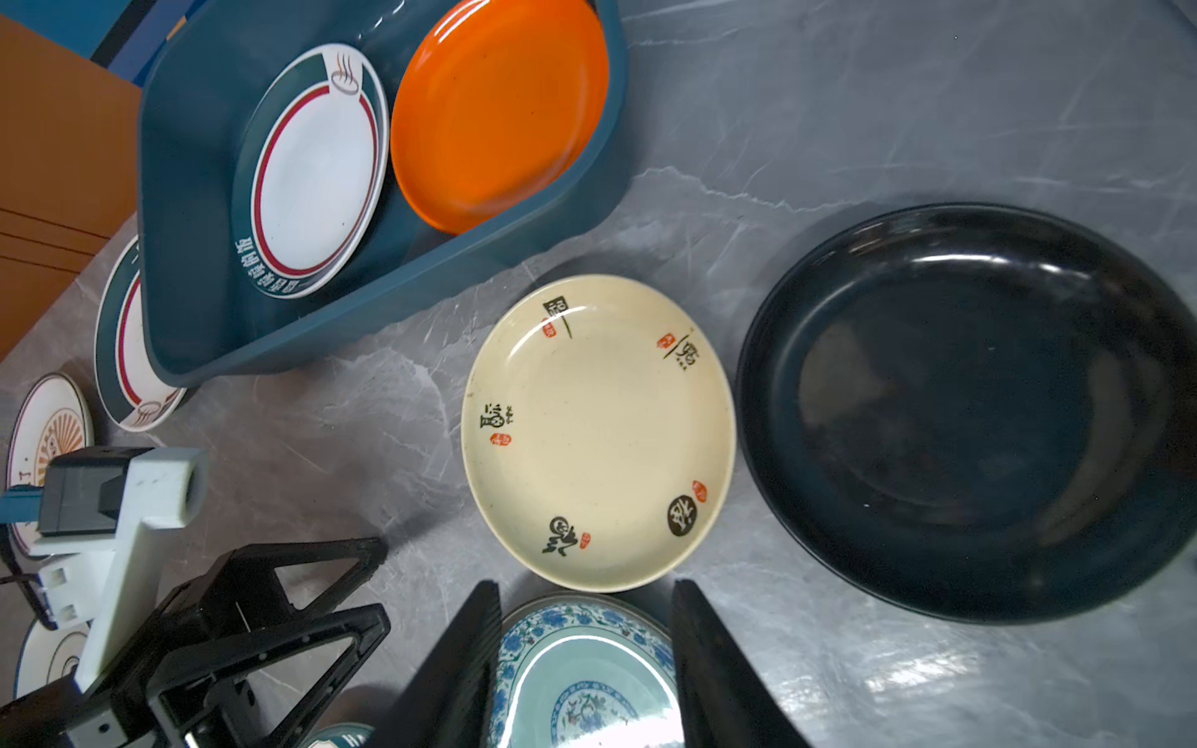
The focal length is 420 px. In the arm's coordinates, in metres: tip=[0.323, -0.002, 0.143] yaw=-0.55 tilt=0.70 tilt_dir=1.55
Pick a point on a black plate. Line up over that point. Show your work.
Black plate: at (966, 383)
Spot straight below the gripper: (679, 499)
Offset right in the image: about 0.116 m
Offset up in the image: about 0.051 m
Image right, in the arm's axes = (cos(yaw), sin(yaw)) = (cos(-0.55), sin(-0.55)) = (0.853, -0.523)
Image up, in the arm's axes = (-sin(yaw), cos(yaw)) = (0.523, 0.853)
Move = offset right * image right + offset up * image up = 0.116 * (0.853, -0.523) + 0.051 * (0.523, 0.853) = (0.126, -0.017) m
Target = tip + move = (0.323, -0.002) + (0.126, -0.017) = (0.449, -0.019) m
Distance to move = sqrt(0.126^2 + (-0.017)^2) = 0.127 m
Lined up before the move (within 0.02 m)? 0.127 >= 0.02, so no
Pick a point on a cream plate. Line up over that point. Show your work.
Cream plate: at (596, 409)
Spot straight below the gripper: (679, 499)
Offset right in the image: about -0.046 m
Offset up in the image: about 0.043 m
Image right, in the arm's axes = (cos(yaw), sin(yaw)) = (cos(-0.55), sin(-0.55)) = (0.853, -0.523)
Image up, in the arm's axes = (-sin(yaw), cos(yaw)) = (0.523, 0.853)
Move = offset right * image right + offset up * image up = -0.046 * (0.853, -0.523) + 0.043 * (0.523, 0.853) = (-0.017, 0.061) m
Target = tip + move = (0.323, -0.002) + (-0.017, 0.061) = (0.306, 0.059) m
Distance to move = sqrt((-0.017)^2 + 0.061^2) = 0.063 m
Lined up before the move (within 0.02 m)? 0.063 >= 0.02, so no
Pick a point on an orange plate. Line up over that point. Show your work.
Orange plate: at (500, 97)
Spot straight below the gripper: (679, 499)
Offset right in the image: about -0.105 m
Offset up in the image: about 0.228 m
Image right, in the arm's axes = (cos(yaw), sin(yaw)) = (cos(-0.55), sin(-0.55)) = (0.853, -0.523)
Image up, in the arm's axes = (-sin(yaw), cos(yaw)) = (0.523, 0.853)
Move = offset right * image right + offset up * image up = -0.105 * (0.853, -0.523) + 0.228 * (0.523, 0.853) = (0.030, 0.249) m
Target = tip + move = (0.323, -0.002) + (0.030, 0.249) = (0.353, 0.247) m
Distance to move = sqrt(0.030^2 + 0.249^2) = 0.251 m
Lined up before the move (within 0.02 m)? 0.251 >= 0.02, so no
